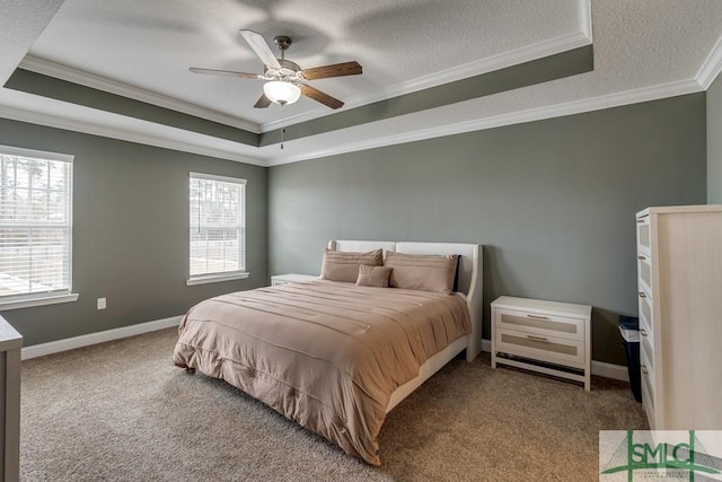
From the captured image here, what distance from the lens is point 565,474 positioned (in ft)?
5.80

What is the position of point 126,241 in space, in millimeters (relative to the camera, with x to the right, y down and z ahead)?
(-2827, 0, 4035)

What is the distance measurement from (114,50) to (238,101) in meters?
1.21

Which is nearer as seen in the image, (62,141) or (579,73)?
(579,73)

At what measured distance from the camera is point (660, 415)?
187 cm

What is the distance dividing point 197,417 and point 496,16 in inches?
133

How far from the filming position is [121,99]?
3.31 m

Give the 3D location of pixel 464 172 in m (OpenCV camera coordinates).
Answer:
(1.15, -0.77, 3.73)

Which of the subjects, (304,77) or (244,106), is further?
(244,106)

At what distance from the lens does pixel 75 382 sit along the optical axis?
281cm

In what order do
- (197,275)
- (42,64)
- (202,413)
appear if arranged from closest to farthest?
(202,413) < (42,64) < (197,275)

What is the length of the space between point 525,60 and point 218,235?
440cm

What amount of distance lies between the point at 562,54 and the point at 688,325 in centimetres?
201

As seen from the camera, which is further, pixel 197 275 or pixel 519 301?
pixel 197 275

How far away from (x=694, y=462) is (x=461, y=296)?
184cm

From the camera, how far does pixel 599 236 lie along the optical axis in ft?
9.80

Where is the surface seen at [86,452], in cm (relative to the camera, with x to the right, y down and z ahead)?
(-161, 123, 195)

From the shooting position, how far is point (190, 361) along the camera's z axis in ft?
9.29

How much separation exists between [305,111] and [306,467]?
354cm

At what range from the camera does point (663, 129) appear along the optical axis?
2729 mm

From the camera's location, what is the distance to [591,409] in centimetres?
241

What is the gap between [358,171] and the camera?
4.61 m

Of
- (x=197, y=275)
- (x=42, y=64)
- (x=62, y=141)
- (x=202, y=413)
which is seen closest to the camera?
(x=202, y=413)
